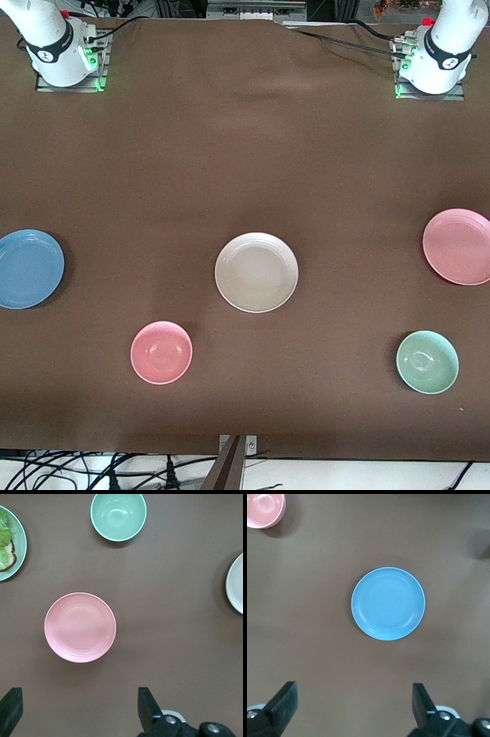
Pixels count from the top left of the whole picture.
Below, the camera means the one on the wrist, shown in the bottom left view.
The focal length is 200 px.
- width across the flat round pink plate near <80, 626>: 0.199 meters
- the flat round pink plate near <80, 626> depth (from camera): 0.563 meters
